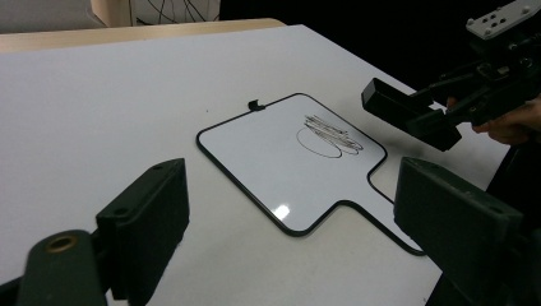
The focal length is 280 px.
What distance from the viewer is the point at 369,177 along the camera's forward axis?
1.061 feet

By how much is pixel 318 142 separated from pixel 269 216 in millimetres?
135

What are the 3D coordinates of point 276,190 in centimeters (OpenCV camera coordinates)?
(0.6, 3.7, 27.7)

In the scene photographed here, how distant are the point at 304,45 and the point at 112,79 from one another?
0.396 m

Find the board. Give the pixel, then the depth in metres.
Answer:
(281, 158), 0.313 metres

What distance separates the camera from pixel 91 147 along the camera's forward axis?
0.884 feet

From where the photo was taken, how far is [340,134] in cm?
37.5

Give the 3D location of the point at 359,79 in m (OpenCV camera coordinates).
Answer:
(0.173, -0.144, 0.541)

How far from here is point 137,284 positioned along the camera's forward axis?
0.065 metres

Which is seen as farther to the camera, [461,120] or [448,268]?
[461,120]

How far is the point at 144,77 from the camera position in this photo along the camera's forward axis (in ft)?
1.226

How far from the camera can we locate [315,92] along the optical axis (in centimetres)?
45.7

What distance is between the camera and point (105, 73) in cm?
36.1

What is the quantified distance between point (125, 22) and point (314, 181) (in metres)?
1.953

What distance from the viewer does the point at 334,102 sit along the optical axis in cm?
44.9

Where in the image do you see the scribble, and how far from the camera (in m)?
(328,137), 0.364 m

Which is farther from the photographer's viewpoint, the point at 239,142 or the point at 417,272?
the point at 239,142

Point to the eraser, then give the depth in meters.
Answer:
(412, 117), 0.332 meters

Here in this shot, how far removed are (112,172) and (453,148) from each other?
46.7 cm

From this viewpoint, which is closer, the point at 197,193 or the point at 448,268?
the point at 448,268
